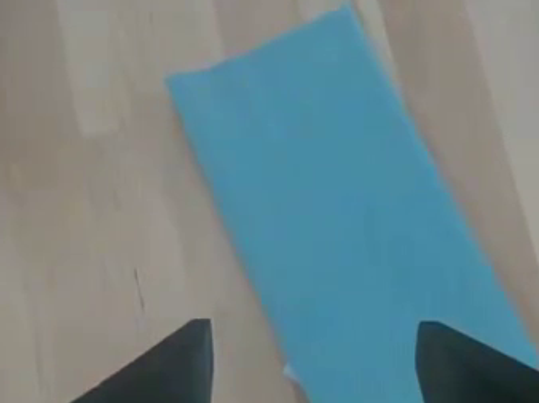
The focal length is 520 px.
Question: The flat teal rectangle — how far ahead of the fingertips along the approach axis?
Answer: 0.170 metres

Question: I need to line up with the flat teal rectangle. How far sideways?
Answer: 0.032 metres to the right

